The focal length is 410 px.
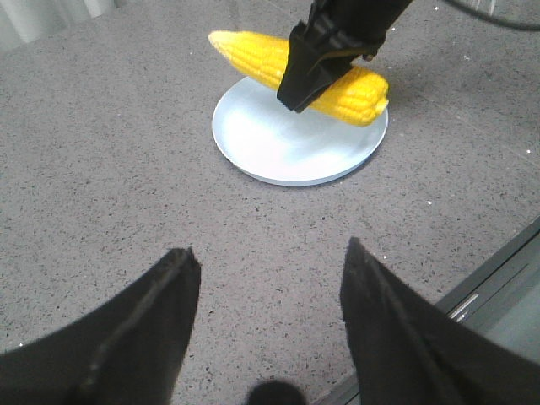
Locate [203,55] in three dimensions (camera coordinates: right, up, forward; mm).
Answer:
(-90, 173, 559)

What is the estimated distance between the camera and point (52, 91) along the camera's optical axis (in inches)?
21.17

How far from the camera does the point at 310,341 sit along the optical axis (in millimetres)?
306

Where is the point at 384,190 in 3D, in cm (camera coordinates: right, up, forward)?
(10.6, -0.6, 38.7)

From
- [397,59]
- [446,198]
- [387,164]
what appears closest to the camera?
[446,198]

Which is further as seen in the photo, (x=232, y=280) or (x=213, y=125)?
(x=213, y=125)

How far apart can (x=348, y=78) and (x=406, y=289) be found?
289 mm

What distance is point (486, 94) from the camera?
457 mm

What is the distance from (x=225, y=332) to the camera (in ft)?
1.035

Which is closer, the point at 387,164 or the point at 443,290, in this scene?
the point at 443,290

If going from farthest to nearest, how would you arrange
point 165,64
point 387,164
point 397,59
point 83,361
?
point 165,64, point 397,59, point 387,164, point 83,361

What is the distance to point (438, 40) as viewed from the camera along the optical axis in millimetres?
530

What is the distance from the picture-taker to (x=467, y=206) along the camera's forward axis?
36.7cm

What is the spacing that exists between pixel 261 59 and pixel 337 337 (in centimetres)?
24.6

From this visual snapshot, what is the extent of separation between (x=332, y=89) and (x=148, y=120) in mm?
232

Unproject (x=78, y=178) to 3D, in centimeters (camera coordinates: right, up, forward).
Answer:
(-20.0, 0.6, 43.3)

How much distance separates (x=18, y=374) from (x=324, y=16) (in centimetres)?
30.6

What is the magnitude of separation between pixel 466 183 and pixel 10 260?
1.378 ft

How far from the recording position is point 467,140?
1.366ft

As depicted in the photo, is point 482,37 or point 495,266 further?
point 482,37

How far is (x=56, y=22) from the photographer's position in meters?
0.644

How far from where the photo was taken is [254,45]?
0.383m

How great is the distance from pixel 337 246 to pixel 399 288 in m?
0.263
